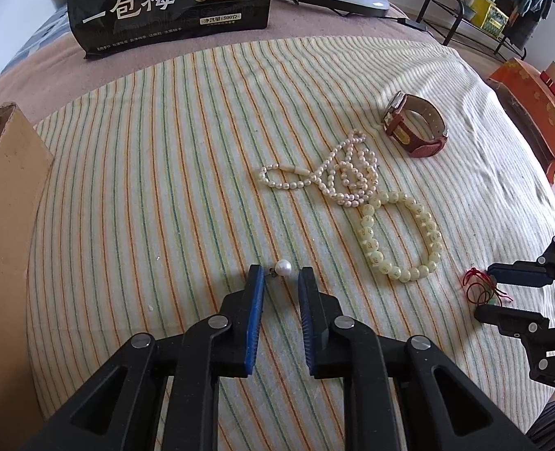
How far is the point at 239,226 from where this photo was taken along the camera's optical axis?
13.4 cm

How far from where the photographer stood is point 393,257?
138 millimetres

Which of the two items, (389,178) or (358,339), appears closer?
(358,339)

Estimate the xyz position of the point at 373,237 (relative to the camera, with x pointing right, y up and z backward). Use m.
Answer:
(0.056, -0.008, -0.141)

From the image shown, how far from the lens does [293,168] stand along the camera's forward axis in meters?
0.147

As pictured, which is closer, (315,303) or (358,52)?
(315,303)

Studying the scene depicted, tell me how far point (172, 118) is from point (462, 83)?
0.361 meters

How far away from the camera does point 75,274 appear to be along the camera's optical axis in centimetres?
11.1

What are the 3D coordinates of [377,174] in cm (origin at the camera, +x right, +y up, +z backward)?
(6.6, 3.4, -15.7)

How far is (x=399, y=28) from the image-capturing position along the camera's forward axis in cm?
28.9

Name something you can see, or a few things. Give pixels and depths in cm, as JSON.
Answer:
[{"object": "pearl", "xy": [283, 267], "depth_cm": 12.5}]

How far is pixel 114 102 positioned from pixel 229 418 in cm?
23.4

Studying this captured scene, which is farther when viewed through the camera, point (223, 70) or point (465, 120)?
point (465, 120)

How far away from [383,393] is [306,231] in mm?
97

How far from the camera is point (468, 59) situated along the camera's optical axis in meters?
1.079

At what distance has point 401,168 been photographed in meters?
0.162

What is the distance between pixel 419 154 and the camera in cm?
16.7

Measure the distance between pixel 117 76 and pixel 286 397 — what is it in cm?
29.0
